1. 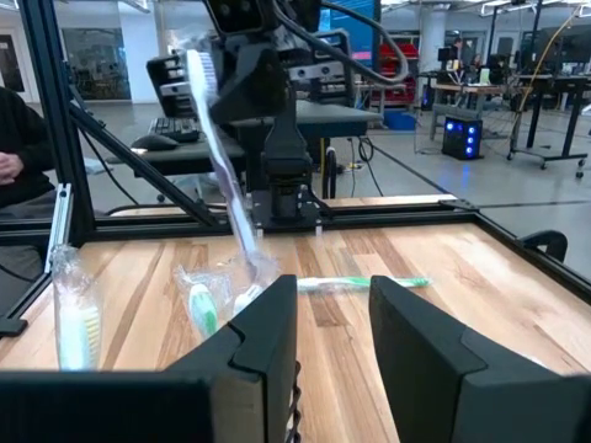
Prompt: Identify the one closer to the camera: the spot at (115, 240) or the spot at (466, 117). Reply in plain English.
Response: The nearer one is the spot at (115, 240).

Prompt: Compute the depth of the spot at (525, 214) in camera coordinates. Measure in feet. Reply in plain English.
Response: Close to 10.4 feet.

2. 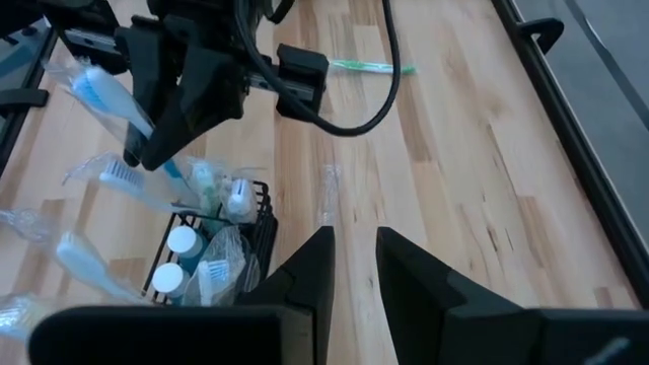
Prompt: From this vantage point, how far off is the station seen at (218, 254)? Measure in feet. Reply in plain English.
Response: Somewhere near 0.5 feet.

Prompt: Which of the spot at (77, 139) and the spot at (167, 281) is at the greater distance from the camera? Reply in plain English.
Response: The spot at (77, 139) sits farther back.

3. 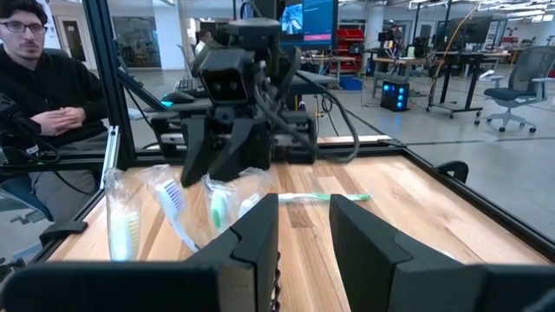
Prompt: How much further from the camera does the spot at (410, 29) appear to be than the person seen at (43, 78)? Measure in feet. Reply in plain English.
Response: Looks like 12.0 feet.

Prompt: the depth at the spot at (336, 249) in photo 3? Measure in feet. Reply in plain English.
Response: The camera is 0.3 feet from the spot at (336, 249) in photo 3.

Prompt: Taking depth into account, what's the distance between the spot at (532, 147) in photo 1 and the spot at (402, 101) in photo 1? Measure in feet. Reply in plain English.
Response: Roughly 5.7 feet.

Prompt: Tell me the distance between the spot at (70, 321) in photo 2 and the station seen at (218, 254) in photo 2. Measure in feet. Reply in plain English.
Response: Roughly 0.4 feet in a straight line.

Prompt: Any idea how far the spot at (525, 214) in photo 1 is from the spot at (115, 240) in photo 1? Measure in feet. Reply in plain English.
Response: My estimate is 10.8 feet.

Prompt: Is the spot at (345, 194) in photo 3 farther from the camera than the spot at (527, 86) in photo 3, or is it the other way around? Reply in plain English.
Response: That would be the spot at (527, 86) in photo 3.

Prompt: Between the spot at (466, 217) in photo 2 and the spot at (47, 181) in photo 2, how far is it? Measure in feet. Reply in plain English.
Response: Straight line: 1.7 feet.

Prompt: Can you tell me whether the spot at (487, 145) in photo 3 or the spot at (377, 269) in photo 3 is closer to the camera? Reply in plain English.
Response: That would be the spot at (377, 269) in photo 3.

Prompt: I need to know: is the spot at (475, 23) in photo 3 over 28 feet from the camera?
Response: No

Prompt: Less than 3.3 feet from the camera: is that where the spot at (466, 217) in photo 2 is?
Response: Yes

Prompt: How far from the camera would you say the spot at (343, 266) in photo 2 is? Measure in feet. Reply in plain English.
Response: The spot at (343, 266) in photo 2 sits about 1.2 feet away.

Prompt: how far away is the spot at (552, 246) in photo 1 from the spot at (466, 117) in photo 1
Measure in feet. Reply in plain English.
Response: The distance is about 15.3 feet.

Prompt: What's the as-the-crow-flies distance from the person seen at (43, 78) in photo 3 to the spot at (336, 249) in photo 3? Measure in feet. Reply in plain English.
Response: About 5.3 feet.

